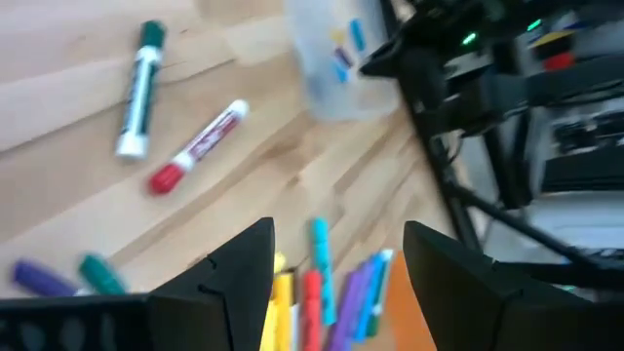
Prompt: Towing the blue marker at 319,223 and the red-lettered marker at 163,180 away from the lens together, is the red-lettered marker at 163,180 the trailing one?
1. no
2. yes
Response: 2.

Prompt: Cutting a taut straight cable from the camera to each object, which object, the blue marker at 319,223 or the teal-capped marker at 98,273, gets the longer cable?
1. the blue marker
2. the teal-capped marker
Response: 1.

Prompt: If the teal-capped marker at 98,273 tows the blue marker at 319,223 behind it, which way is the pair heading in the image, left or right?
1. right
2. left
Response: 2.

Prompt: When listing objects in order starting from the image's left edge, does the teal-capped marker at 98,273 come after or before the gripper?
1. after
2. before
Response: 2.

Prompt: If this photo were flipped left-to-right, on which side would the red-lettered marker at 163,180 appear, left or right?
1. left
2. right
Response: 2.

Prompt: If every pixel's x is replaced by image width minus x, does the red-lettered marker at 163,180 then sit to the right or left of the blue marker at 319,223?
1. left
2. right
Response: 2.

